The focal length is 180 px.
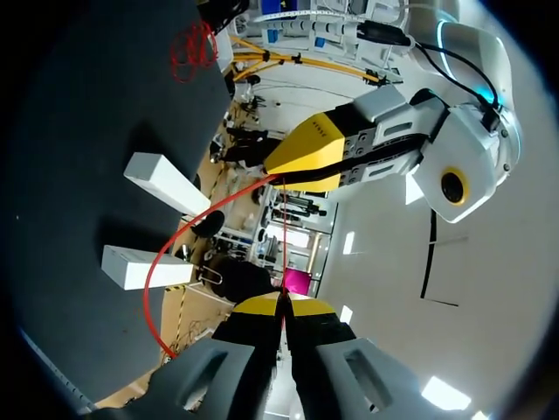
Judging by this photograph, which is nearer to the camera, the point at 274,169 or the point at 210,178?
the point at 274,169

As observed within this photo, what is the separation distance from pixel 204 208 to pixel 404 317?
7.496ft

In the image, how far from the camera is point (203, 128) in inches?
21.66

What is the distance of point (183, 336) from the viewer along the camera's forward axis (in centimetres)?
194.3

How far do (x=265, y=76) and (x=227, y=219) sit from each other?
2360 millimetres

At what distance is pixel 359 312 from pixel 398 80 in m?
3.454

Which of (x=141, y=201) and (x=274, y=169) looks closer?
(x=274, y=169)

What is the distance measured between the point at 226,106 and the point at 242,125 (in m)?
2.045

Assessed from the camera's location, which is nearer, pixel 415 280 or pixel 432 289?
pixel 432 289

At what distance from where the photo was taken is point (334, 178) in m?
0.120

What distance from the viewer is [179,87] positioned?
361mm

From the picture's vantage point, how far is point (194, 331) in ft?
7.418

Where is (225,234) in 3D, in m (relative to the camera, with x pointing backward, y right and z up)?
(-2.735, -0.904, -0.319)

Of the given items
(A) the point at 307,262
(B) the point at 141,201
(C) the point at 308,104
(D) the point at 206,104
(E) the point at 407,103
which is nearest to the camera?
(E) the point at 407,103

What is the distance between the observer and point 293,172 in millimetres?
116

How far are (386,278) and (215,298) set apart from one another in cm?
238.0

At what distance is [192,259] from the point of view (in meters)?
2.066

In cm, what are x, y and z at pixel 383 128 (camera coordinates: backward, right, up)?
(-8.7, 5.8, 5.0)

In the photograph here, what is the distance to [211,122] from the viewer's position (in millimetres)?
586

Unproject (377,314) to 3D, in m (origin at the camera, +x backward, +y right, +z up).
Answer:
(-2.177, 1.382, -1.482)

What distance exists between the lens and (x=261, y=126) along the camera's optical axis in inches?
129.09

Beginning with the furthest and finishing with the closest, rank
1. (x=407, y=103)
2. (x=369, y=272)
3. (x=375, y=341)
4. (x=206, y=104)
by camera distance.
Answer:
(x=369, y=272)
(x=375, y=341)
(x=206, y=104)
(x=407, y=103)

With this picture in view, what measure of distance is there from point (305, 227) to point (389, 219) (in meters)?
3.522
